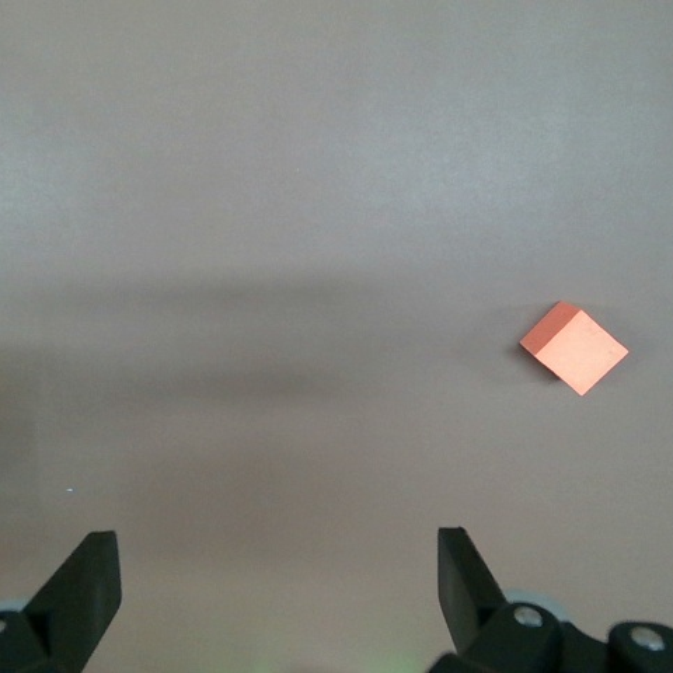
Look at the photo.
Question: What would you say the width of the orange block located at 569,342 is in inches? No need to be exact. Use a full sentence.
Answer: Side to side, the width of the orange block located at 569,342 is about 3 inches.

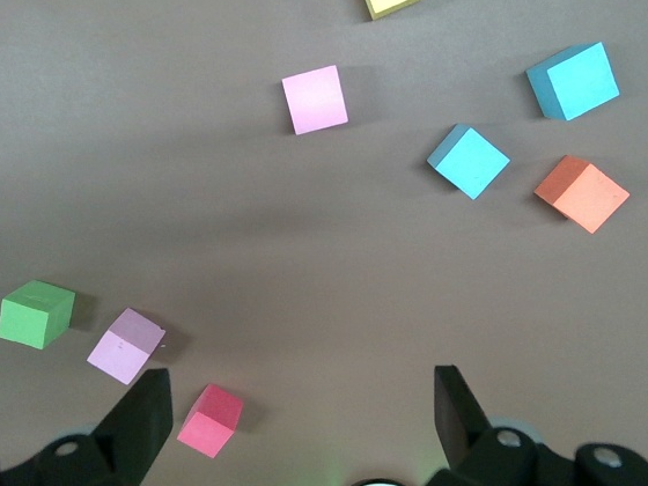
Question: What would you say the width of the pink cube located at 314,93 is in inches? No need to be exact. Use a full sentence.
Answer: Side to side, the width of the pink cube located at 314,93 is about 2 inches.

